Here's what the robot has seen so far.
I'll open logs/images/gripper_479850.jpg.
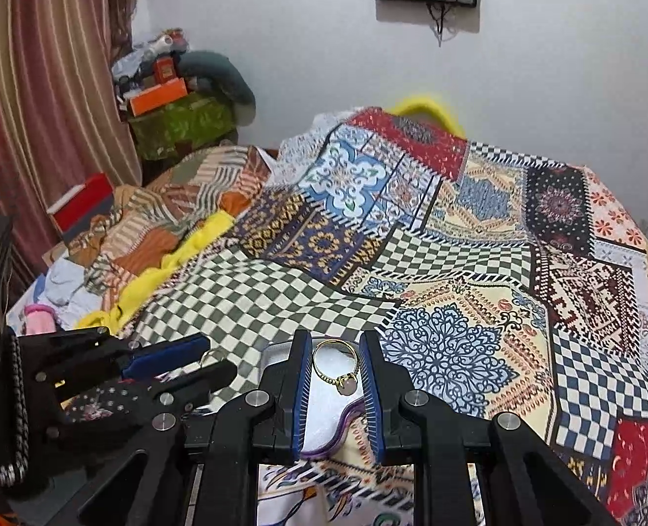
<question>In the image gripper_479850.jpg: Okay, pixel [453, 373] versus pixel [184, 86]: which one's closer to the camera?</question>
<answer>pixel [453, 373]</answer>
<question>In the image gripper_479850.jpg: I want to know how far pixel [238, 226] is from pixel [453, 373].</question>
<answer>0.39 m</answer>
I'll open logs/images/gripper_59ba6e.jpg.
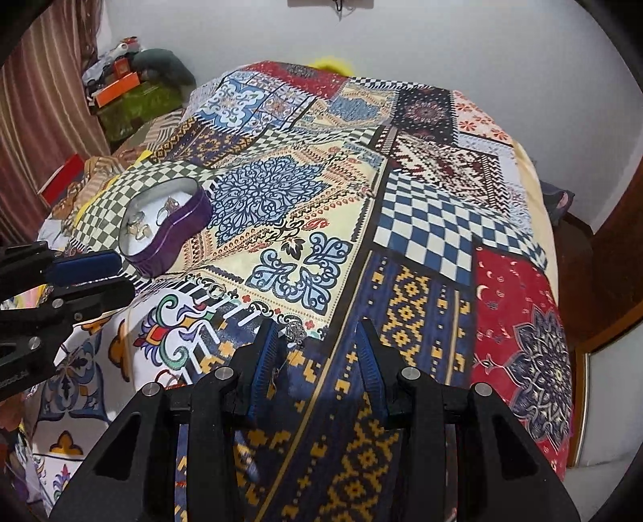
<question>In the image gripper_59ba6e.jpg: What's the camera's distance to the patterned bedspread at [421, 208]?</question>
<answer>0.19 m from the camera.</answer>
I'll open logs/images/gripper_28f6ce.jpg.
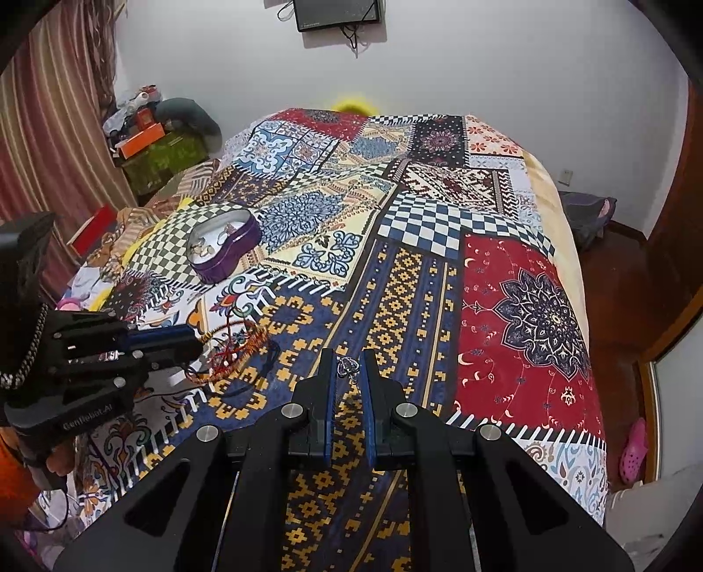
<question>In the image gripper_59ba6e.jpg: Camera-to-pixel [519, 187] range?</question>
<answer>Somewhere near 0.30 m.</answer>
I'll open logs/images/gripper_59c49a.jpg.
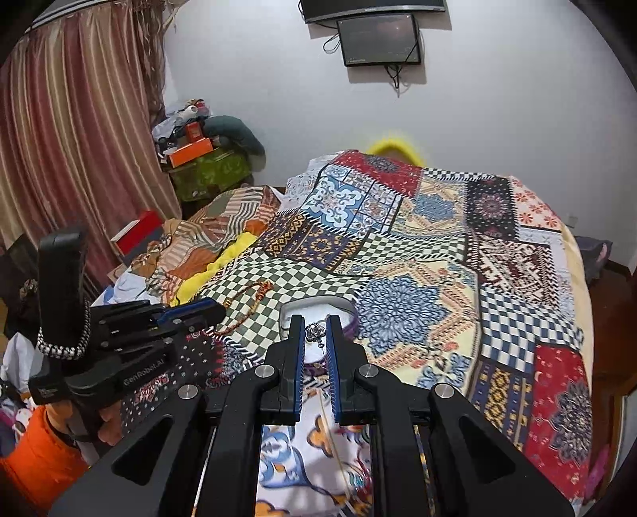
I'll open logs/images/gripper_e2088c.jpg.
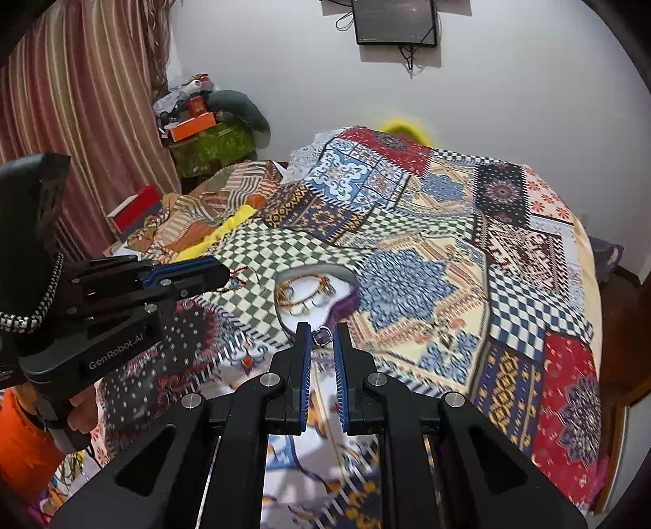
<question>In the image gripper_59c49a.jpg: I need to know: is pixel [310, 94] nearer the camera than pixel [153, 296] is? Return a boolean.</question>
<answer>False</answer>
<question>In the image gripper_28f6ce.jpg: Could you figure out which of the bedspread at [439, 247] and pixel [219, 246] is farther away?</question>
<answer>Pixel [219, 246] is further away.</answer>
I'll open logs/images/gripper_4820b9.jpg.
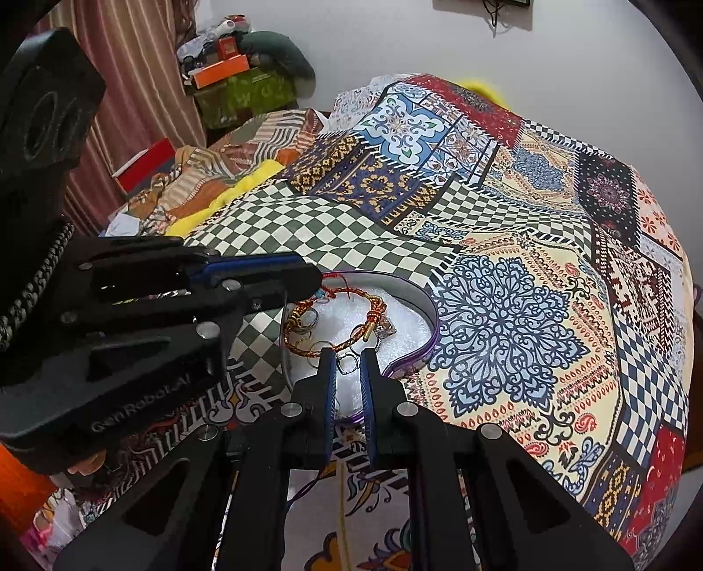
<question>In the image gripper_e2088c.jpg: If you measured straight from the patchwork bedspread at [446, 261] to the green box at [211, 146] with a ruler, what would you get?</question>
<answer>My estimate is 1.50 m.</answer>
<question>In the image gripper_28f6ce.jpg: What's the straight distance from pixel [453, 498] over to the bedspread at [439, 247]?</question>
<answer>~0.24 m</answer>
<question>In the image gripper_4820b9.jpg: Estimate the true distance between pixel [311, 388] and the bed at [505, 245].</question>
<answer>~0.21 m</answer>
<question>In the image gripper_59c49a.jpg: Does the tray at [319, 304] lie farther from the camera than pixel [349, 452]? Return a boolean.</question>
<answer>True</answer>
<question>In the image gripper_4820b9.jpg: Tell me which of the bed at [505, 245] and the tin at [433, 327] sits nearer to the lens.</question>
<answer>Pretty sure it's the tin.</answer>
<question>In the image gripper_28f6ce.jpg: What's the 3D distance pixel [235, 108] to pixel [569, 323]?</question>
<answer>Approximately 1.81 m.</answer>
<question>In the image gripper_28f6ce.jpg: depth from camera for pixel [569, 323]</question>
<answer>About 0.18 m from the camera.</answer>
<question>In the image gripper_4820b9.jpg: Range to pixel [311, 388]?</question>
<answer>Around 0.09 m.</answer>
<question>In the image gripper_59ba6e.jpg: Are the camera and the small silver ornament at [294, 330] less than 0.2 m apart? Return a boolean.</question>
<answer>True</answer>
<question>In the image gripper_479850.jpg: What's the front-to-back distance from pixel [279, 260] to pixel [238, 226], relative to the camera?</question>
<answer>It's 0.10 m deeper.</answer>
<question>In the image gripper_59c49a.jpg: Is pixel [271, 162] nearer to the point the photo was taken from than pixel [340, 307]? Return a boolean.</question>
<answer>False</answer>
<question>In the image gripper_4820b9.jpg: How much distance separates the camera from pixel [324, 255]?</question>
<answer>Depth: 0.23 m.</answer>
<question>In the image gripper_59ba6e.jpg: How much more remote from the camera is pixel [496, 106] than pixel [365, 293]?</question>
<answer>By about 0.65 m.</answer>
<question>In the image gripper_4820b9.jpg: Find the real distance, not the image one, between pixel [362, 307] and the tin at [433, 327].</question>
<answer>0.05 m or so.</answer>
